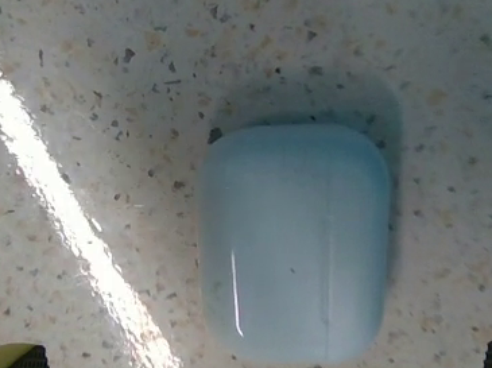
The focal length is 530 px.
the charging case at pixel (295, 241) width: 4.3 centimeters
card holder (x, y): can't see any card holder
